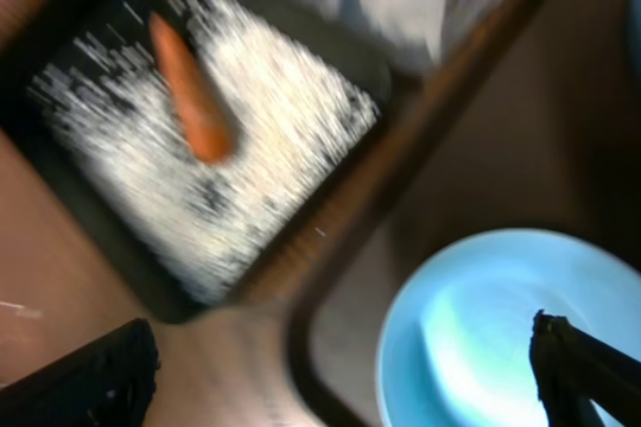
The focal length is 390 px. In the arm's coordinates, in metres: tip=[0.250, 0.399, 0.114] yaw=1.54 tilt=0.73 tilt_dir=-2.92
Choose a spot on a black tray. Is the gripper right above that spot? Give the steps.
Black tray: at (68, 17)
Going straight down, the gripper lands at: (383, 334)
Gap right in the picture ≈ -0.240 m
Gap up in the picture ≈ 0.236 m
Picture right, in the arm's axes = (cos(yaw), sin(yaw)) = (cos(1.54), sin(1.54)) = (0.031, 1.000)
Picture up, in the arm's axes = (-sin(yaw), cos(yaw)) = (-1.000, 0.031)
Move = gap right × picture right + gap up × picture up = -0.240 × (0.031, 1.000) + 0.236 × (-1.000, 0.031) = (-0.243, -0.233) m
Goal = tip + move = (0.250, 0.399) + (-0.243, -0.233) = (0.007, 0.166) m
Length of the move = √((-0.243)² + (-0.233)²) = 0.337 m
Lined up (within 0.02 m)? 0.337 ≥ 0.02, so no
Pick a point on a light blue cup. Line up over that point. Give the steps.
Light blue cup: at (452, 368)
Going straight down, the gripper lands at: (383, 334)
Gap right in the picture ≈ 0.035 m
Gap up in the picture ≈ -0.016 m
Picture right, in the arm's axes = (cos(yaw), sin(yaw)) = (cos(1.54), sin(1.54)) = (0.031, 1.000)
Picture up, in the arm's axes = (-sin(yaw), cos(yaw)) = (-1.000, 0.031)
Move = gap right × picture right + gap up × picture up = 0.035 × (0.031, 1.000) + (-0.016) × (-1.000, 0.031) = (0.017, 0.035) m
Goal = tip + move = (0.250, 0.399) + (0.017, 0.035) = (0.267, 0.434) m
Length of the move = √(0.017² + 0.035²) = 0.039 m
Lined up to begin with (within 0.02 m)? 0.039 ≥ 0.02, so no
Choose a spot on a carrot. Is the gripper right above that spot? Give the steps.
Carrot: at (202, 119)
Going straight down, the gripper lands at: (383, 334)
Gap right in the picture ≈ -0.109 m
Gap up in the picture ≈ 0.129 m
Picture right, in the arm's axes = (cos(yaw), sin(yaw)) = (cos(1.54), sin(1.54)) = (0.031, 1.000)
Picture up, in the arm's axes = (-sin(yaw), cos(yaw)) = (-1.000, 0.031)
Move = gap right × picture right + gap up × picture up = -0.109 × (0.031, 1.000) + 0.129 × (-1.000, 0.031) = (-0.132, -0.105) m
Goal = tip + move = (0.250, 0.399) + (-0.132, -0.105) = (0.118, 0.294) m
Length of the move = √((-0.132)² + (-0.105)²) = 0.169 m
Lined up (within 0.02 m)? 0.169 ≥ 0.02, so no
